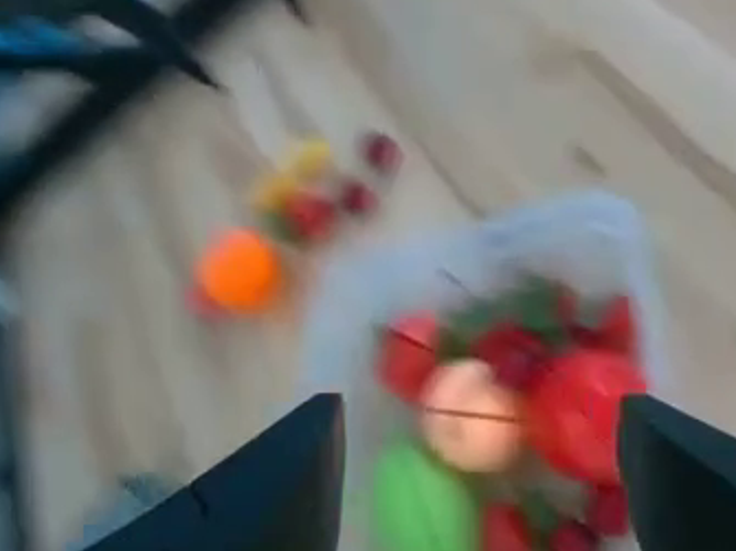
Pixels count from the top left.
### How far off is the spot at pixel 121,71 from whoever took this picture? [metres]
0.674 metres

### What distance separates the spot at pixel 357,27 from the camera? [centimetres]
54.6 centimetres

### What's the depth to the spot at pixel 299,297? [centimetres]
46.0 centimetres

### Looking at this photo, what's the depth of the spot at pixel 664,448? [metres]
0.087 metres

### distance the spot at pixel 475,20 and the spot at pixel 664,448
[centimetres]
44.2 centimetres

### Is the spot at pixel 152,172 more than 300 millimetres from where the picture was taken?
yes

